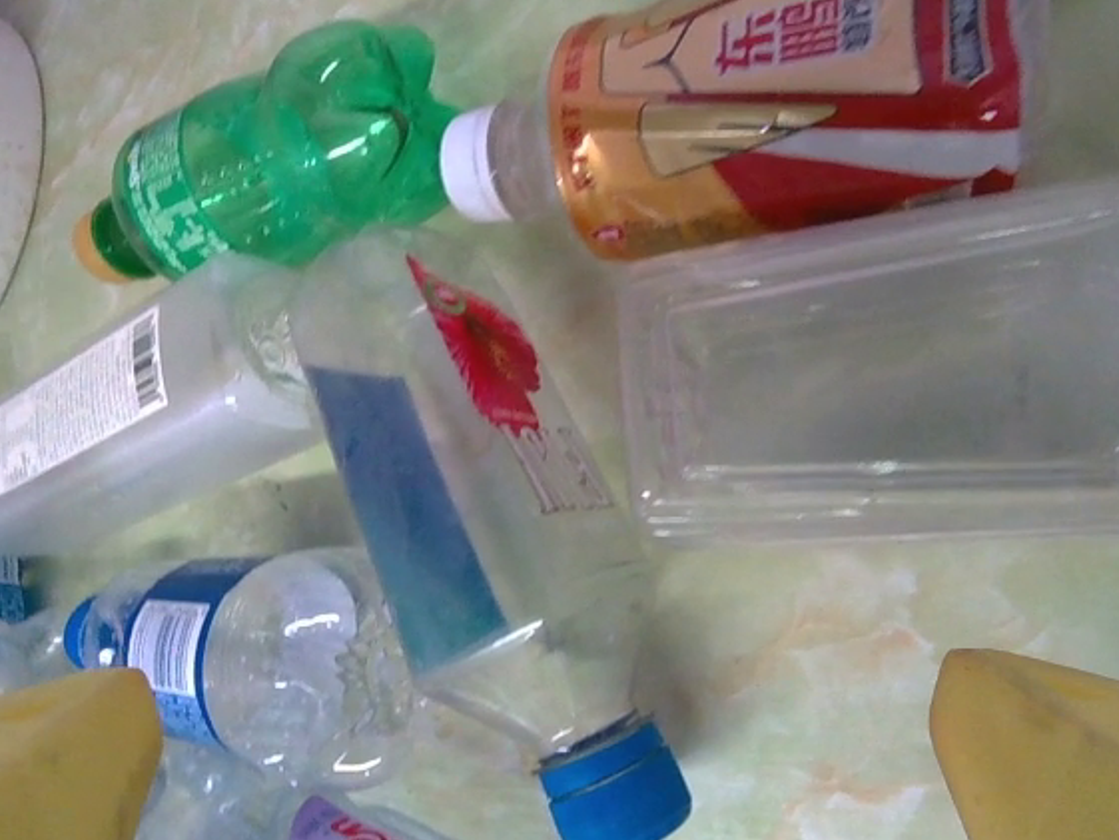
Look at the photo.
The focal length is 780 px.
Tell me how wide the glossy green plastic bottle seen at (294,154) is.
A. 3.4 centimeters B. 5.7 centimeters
B.
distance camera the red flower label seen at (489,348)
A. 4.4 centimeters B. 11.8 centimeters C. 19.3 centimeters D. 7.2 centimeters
C.
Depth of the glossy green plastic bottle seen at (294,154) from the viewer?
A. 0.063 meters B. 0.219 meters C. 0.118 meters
B.
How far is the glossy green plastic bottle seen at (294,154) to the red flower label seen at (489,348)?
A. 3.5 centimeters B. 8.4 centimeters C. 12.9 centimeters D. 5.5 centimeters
B.
